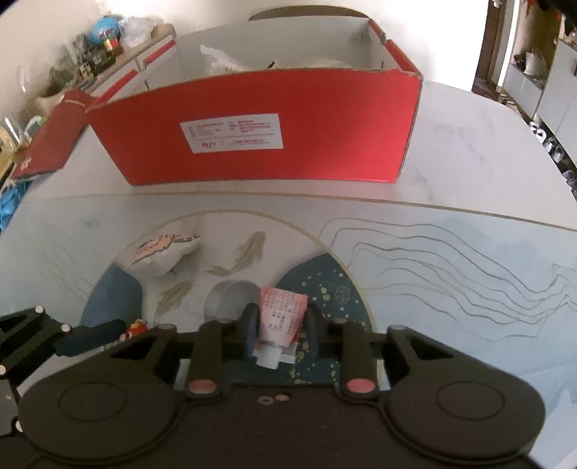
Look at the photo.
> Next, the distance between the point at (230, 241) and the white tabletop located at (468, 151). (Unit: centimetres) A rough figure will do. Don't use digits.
Twenty-seven centimetres.
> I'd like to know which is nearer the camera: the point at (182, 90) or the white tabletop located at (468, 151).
The point at (182, 90).
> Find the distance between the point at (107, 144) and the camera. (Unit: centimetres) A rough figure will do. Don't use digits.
Twenty centimetres.
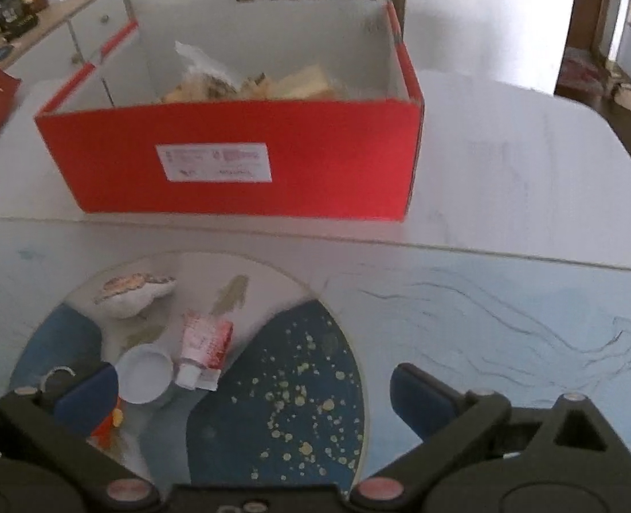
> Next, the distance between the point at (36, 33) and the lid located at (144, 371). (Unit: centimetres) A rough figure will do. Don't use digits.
Eighty-eight centimetres.
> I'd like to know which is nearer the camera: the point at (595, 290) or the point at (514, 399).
The point at (514, 399).
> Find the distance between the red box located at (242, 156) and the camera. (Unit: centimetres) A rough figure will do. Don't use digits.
Twenty-eight centimetres.
